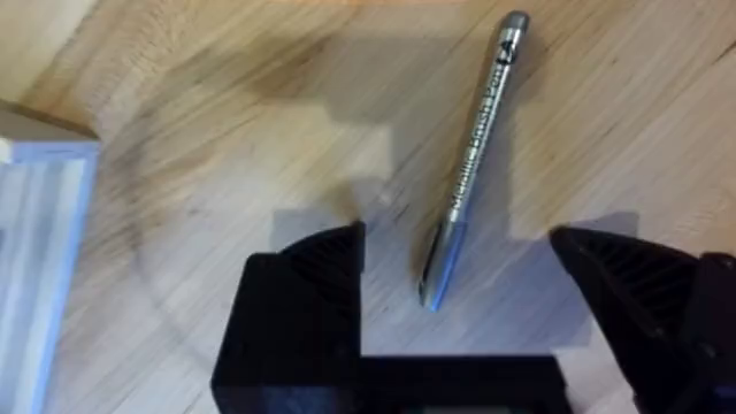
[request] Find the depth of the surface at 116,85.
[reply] about 20.4 cm
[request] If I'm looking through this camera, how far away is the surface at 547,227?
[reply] about 20.8 cm
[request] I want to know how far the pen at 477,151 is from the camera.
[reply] about 19.7 cm
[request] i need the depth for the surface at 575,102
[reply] about 19.9 cm
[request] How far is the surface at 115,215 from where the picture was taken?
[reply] about 21.3 cm
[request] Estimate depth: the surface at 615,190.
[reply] about 20.5 cm
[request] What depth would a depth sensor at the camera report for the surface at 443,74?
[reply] about 19.9 cm
